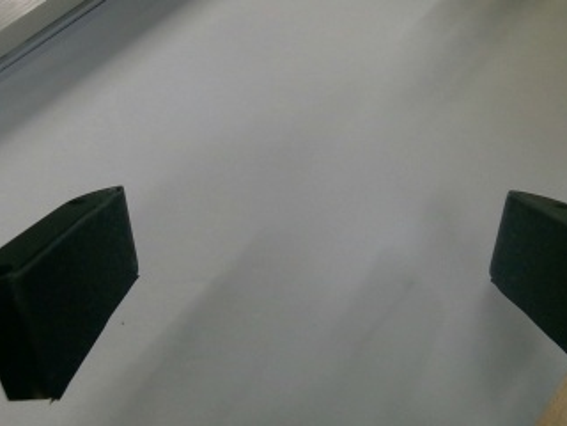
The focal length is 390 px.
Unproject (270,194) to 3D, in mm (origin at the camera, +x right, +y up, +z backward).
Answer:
(-5, 7, -137)

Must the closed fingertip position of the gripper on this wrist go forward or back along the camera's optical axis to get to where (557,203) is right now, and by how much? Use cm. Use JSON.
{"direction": "back", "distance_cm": 3.2}

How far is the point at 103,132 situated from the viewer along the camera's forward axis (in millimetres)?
160

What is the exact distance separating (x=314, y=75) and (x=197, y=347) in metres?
0.114

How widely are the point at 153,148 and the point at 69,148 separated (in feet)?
0.120

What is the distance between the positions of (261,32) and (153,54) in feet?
0.168

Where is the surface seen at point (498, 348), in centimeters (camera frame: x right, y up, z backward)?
(6.0, -3.8, -10.6)

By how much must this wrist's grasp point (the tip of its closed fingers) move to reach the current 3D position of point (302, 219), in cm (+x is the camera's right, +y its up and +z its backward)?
(-0.5, 0.0, -2.0)

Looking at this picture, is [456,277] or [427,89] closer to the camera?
[456,277]

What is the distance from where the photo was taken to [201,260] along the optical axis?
12.9 centimetres

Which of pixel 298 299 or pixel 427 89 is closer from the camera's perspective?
pixel 298 299

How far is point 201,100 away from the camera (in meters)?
0.162

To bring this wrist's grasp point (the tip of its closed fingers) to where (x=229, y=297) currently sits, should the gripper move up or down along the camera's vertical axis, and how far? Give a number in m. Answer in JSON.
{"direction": "down", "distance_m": 0.025}

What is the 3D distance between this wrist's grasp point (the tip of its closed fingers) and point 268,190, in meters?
0.033

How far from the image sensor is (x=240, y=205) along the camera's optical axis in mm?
137

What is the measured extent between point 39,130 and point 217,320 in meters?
0.118

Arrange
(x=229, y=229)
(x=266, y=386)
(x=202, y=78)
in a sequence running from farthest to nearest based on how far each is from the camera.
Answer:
(x=202, y=78)
(x=229, y=229)
(x=266, y=386)

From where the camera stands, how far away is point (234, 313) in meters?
0.120

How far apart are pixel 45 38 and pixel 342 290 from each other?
0.188 m

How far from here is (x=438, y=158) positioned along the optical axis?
0.445ft

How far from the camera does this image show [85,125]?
0.163 meters

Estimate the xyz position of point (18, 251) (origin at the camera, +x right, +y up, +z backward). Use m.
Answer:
(-0.046, -0.007, -0.066)

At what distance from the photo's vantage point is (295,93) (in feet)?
0.518

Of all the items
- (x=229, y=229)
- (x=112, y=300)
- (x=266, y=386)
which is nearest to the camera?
(x=112, y=300)

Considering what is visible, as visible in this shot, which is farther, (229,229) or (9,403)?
(229,229)

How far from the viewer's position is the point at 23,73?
18.3cm

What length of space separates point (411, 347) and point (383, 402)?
1.7cm
